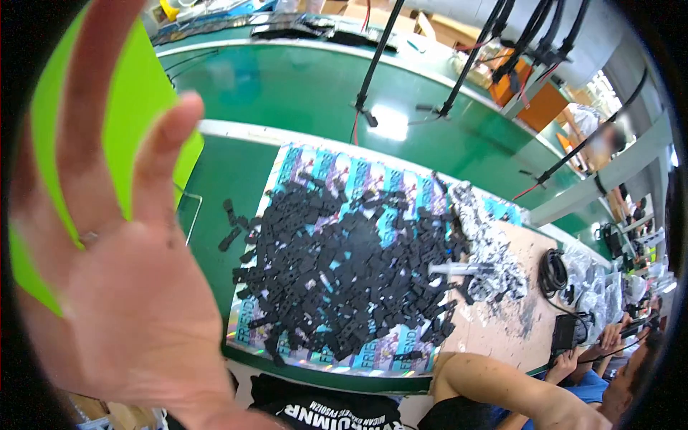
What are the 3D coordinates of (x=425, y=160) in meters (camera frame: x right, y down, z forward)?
(0.378, -0.284, 0.984)

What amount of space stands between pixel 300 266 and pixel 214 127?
1.220ft

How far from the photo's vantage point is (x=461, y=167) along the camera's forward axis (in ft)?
3.031

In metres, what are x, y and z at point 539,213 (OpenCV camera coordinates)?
(0.517, -0.018, 0.419)

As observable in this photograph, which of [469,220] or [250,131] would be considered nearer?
[469,220]

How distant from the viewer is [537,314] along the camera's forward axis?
0.342 metres

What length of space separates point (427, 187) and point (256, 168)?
0.335 metres

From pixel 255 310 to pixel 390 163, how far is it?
0.363m

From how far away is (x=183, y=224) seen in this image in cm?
33.3

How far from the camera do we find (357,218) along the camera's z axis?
376 millimetres

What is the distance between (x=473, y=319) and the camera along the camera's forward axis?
33.6cm

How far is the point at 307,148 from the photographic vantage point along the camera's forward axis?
1.351 ft

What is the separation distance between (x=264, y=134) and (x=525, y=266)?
2.135 ft

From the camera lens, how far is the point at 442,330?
320 millimetres

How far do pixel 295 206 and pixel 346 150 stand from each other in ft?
0.508

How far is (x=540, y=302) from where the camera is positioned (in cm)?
35.0

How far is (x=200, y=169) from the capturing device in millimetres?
373

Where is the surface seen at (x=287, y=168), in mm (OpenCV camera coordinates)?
(-110, -97, 391)

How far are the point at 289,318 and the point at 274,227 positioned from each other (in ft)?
0.476
